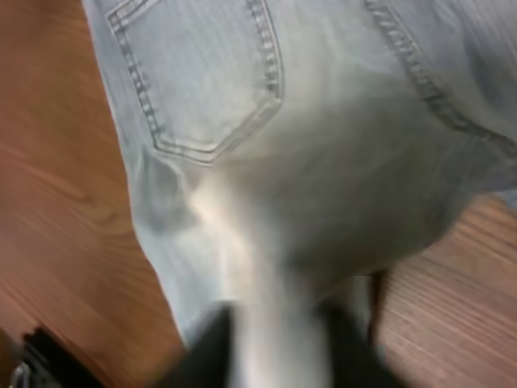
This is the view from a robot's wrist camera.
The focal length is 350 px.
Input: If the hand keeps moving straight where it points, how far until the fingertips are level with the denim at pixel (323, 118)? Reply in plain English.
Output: Counting only the direction the gripper points, the denim at pixel (323, 118) is ahead of the jaw tips by 13.8 cm.
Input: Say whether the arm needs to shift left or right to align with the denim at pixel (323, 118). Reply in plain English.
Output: To center on the denim at pixel (323, 118), the arm must translate right.
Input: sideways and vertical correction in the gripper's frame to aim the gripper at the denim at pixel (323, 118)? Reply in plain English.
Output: The sideways and vertical offset from the gripper's axis to the denim at pixel (323, 118) is 2.6 cm right and 2.5 cm up.
